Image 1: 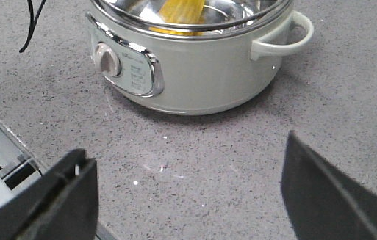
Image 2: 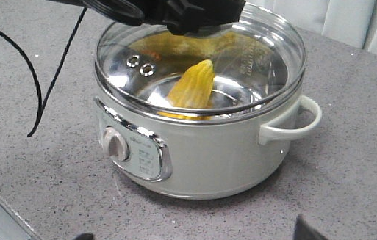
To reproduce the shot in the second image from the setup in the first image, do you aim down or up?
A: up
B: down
A
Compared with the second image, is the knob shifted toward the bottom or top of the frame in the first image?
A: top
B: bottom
A
